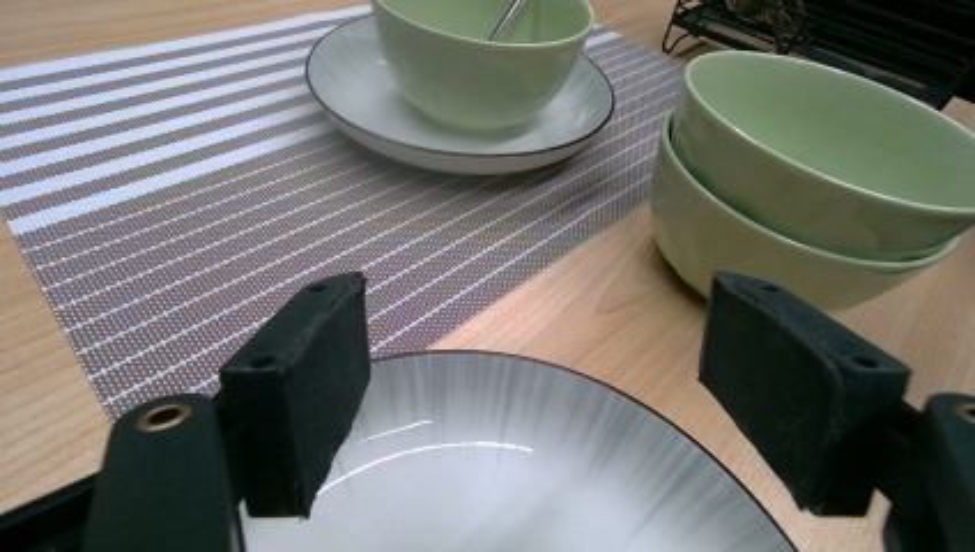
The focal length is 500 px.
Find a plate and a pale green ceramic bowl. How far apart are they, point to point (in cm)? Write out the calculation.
Plate: pixel (350, 83), depth ≈ 32.6 cm
Pale green ceramic bowl: pixel (479, 83), depth ≈ 27.9 cm
Gap in the image plane ≈ 8.7 cm
Depth gap = 32.6 - 27.9 = 4.7 cm
Total distance = √(gap in the image plane² + depth gap²) = √(8.7² + 4.7²) = 9.9 cm
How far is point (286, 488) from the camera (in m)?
0.07
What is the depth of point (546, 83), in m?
0.29
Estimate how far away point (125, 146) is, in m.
0.25
